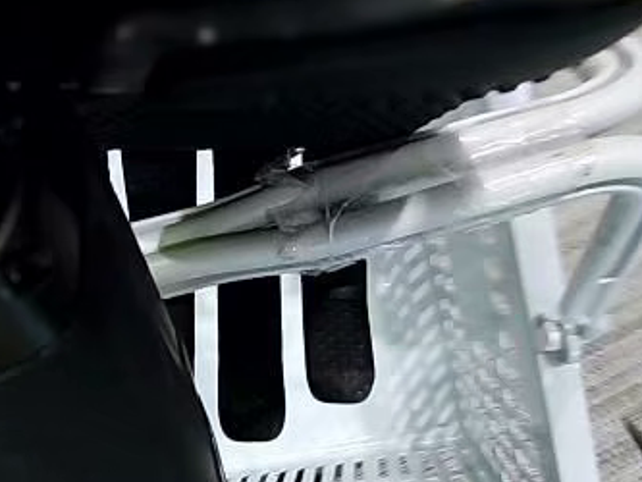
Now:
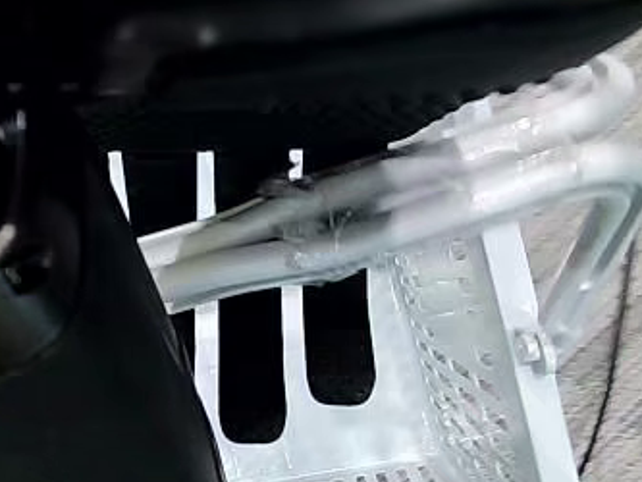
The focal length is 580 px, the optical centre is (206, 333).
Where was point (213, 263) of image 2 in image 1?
moved
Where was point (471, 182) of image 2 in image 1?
moved
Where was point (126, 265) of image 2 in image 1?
on the gripper
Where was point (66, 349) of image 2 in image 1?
on the gripper
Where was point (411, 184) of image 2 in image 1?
moved
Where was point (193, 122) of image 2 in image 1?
on the gripper
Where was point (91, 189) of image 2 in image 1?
on the gripper
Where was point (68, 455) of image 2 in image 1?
on the gripper
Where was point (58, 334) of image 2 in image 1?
on the gripper
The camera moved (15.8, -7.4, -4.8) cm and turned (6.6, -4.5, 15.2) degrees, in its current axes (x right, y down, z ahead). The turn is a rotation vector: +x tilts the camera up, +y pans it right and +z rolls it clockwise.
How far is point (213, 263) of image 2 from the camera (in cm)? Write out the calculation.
Match in image 1: it moved, so can't triangulate
Depth by eye ~ 10.5 cm
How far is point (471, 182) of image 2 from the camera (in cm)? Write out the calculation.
Match in image 1: it moved, so can't triangulate
Depth by eye ~ 11.1 cm
